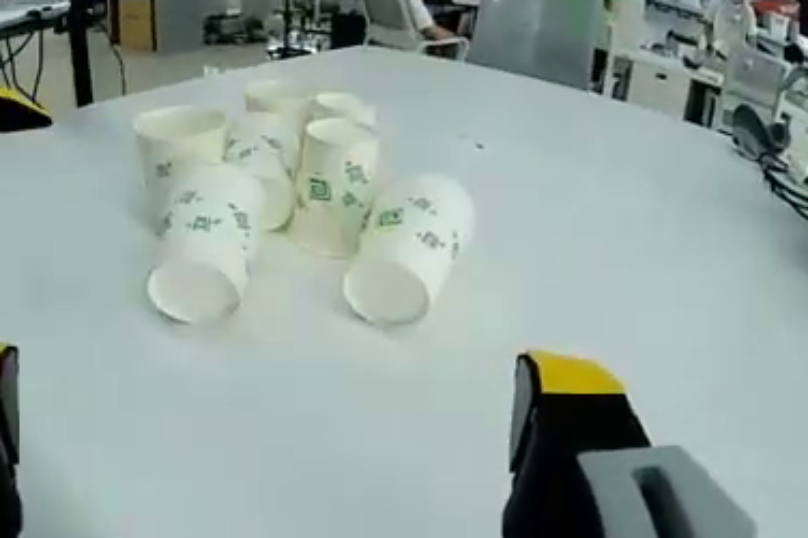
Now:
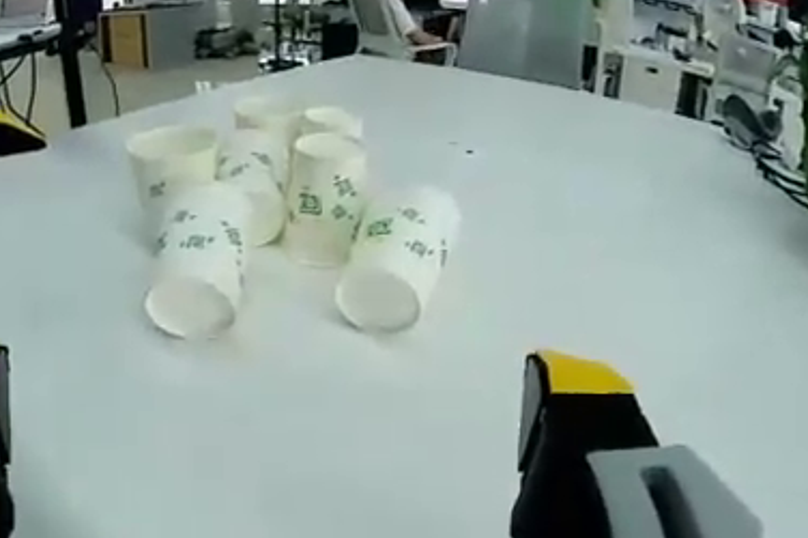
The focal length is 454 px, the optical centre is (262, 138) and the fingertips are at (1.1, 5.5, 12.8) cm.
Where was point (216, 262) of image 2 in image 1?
[222, 246]
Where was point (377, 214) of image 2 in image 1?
[387, 203]
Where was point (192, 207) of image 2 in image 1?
[199, 189]
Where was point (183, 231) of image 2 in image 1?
[190, 212]
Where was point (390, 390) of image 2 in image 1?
[395, 384]
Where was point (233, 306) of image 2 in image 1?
[238, 292]
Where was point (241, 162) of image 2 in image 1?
[250, 145]
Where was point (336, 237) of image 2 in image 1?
[345, 225]
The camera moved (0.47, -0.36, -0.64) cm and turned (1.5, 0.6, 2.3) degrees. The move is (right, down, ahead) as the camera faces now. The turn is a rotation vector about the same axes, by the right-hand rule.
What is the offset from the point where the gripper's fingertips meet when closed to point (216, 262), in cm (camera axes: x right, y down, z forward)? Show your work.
In image 1: (222, 246)
Lens distortion: small
Corrected for the turn = (222, 246) rotated by (-1.5, -0.6, -2.3) degrees = (222, 260)
Disparity in x = 222 - 216 = 6 px, too small to triangulate
Estimated depth ≈ 24.6 cm
Right of the camera ≈ -2.6 cm
Down from the camera ≈ 6.9 cm
From the fingertips = (right, down, depth) - fingertips = (-2.6, 6.9, 24.6) - (1.1, 5.5, 12.8) = (-3.7, 1.4, 11.8) cm
If I closed now, would that point be between the fingertips? no
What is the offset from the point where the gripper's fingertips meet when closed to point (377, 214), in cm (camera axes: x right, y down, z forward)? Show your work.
In image 1: (387, 203)
Lens distortion: small
Corrected for the turn = (387, 203) rotated by (-1.5, -0.6, -2.3) degrees = (385, 210)
Disparity in x = 385 - 377 = 8 px, too small to triangulate
Estimated depth ≈ 27.8 cm
Right of the camera ≈ 7.2 cm
Down from the camera ≈ 4.8 cm
From the fingertips = (right, down, depth) - fingertips = (7.2, 4.8, 27.8) - (1.1, 5.5, 12.8) = (6.1, -0.7, 15.0) cm
If I closed now, would that point be between the fingertips? no
